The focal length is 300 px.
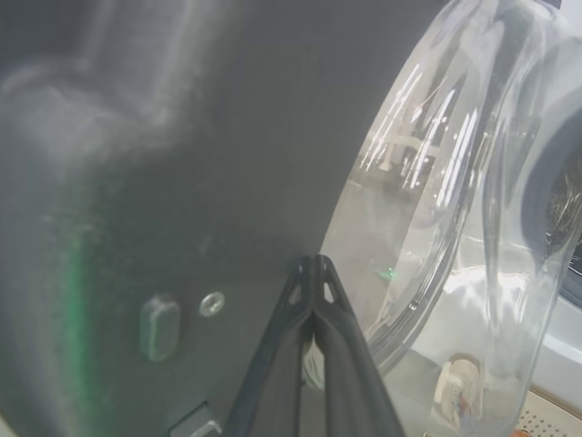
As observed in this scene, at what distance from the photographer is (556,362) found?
408mm

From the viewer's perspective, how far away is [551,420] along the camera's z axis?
425 mm

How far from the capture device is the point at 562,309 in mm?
387

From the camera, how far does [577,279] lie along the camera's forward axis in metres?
0.375

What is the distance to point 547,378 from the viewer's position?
1.389 ft
